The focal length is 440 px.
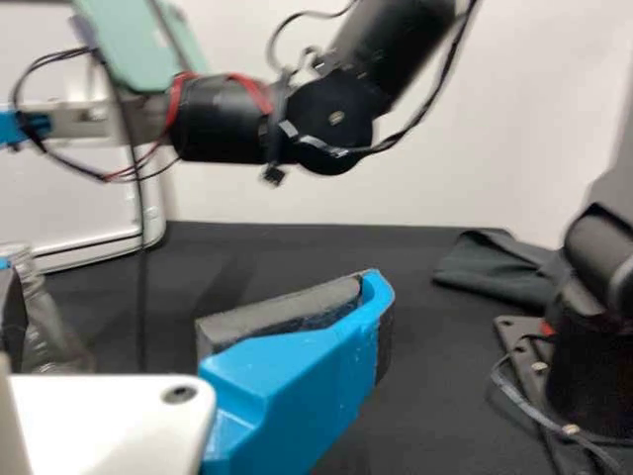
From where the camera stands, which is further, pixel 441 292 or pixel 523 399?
pixel 441 292

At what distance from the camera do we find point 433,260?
0.622 metres

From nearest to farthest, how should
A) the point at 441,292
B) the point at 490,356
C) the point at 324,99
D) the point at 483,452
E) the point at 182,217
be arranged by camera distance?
the point at 324,99, the point at 483,452, the point at 490,356, the point at 441,292, the point at 182,217

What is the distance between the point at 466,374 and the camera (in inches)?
15.56

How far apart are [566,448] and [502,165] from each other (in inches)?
19.46

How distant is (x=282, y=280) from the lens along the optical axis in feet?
1.872

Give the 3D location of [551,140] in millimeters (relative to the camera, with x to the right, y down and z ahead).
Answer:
(365, -152, 689)

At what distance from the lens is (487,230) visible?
0.738 metres

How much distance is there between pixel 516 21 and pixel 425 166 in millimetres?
232

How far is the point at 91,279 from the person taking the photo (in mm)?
589

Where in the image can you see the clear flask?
(45,317)

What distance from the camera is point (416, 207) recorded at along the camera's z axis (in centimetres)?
74.3

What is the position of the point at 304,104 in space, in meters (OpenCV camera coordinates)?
(-0.006, -0.078, 0.257)

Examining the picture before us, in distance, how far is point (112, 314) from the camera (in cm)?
50.3

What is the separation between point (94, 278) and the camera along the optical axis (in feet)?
1.941

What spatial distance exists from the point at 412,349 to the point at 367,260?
20.9 centimetres

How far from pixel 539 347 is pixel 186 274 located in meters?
0.424

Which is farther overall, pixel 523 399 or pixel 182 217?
pixel 182 217
